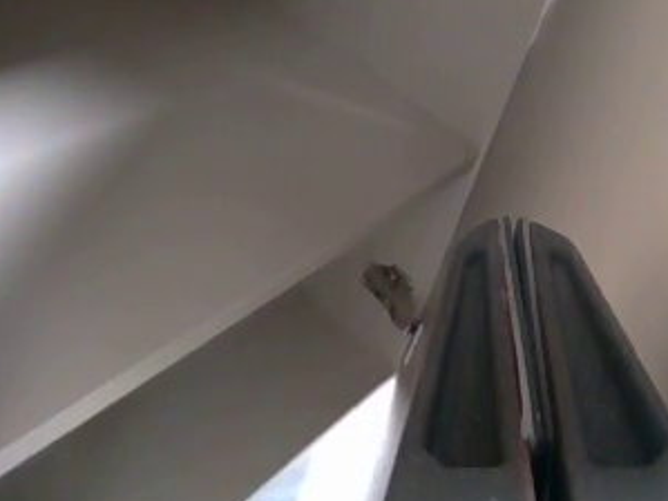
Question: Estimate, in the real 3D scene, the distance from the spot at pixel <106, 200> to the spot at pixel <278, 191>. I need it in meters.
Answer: 0.088 metres

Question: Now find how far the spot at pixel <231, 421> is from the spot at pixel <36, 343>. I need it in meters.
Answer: 0.310 metres

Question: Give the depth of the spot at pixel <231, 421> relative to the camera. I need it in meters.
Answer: 0.616 metres

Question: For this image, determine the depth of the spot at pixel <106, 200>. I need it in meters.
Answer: 0.392 metres

